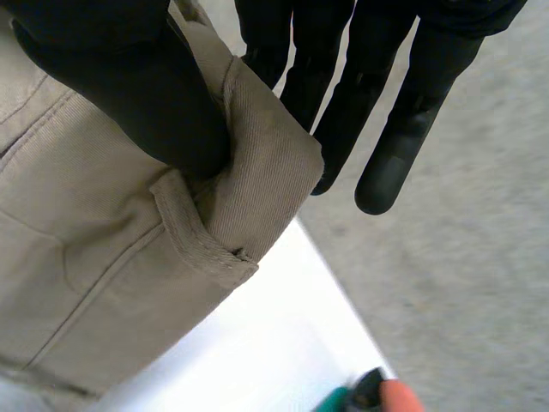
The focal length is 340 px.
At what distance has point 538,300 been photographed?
57.4 cm

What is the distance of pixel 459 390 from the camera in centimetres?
64.4

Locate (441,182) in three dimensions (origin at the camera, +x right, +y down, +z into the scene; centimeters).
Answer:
(32.1, -3.9, 63.7)

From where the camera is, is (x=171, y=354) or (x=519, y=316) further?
(x=519, y=316)

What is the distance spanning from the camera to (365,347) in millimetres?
678

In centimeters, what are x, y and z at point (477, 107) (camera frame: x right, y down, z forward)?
(36.9, -17.1, 60.0)

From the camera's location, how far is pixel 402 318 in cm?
68.8

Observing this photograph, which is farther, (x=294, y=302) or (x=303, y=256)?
(x=303, y=256)

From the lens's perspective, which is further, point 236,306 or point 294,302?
point 294,302

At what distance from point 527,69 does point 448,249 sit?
335 mm

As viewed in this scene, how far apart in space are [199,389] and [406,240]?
1.596ft

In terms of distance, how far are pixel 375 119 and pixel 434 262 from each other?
0.306 metres

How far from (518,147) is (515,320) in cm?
30.4

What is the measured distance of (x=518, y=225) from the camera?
58.1 centimetres

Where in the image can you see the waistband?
(257,164)

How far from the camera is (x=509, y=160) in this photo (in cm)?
58.2

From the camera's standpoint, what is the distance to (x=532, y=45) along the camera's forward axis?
1.822 ft

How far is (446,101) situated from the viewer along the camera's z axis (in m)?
0.624
